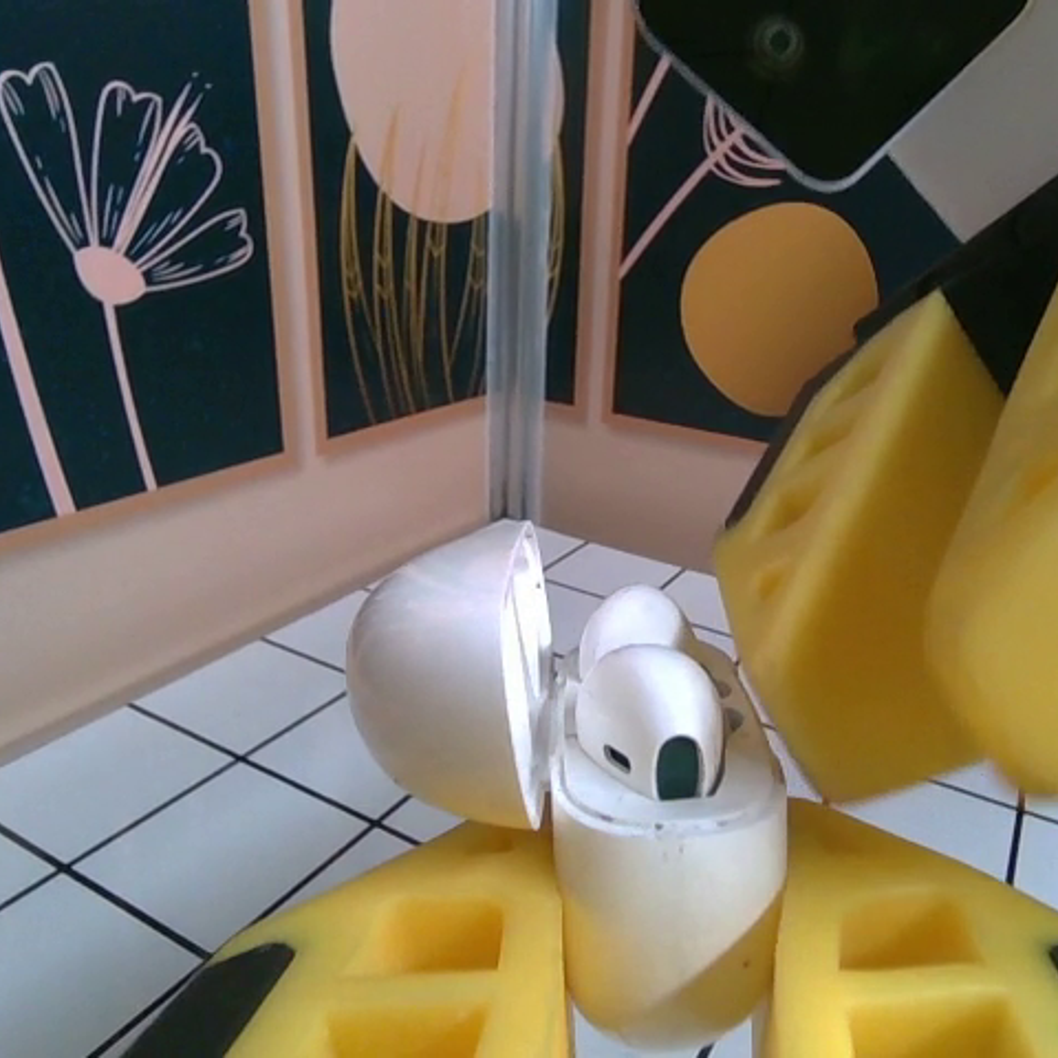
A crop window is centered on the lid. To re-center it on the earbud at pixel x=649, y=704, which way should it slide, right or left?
Right.
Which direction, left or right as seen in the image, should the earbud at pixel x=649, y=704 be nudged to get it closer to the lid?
Left.
